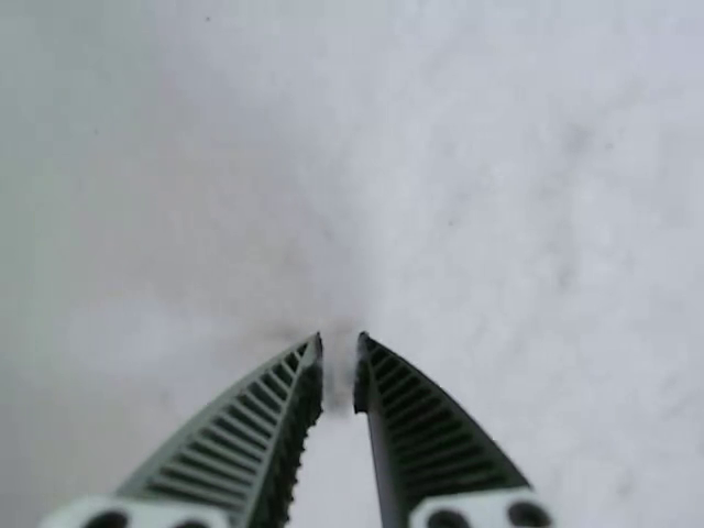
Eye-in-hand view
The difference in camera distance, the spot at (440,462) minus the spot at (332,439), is -4.7 cm.
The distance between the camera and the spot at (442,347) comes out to 12.7 cm.
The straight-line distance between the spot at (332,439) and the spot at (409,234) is 5.9 cm.
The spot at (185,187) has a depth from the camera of 12.0 cm.
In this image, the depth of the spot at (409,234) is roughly 12.1 cm.
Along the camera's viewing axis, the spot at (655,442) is 13.3 cm out.
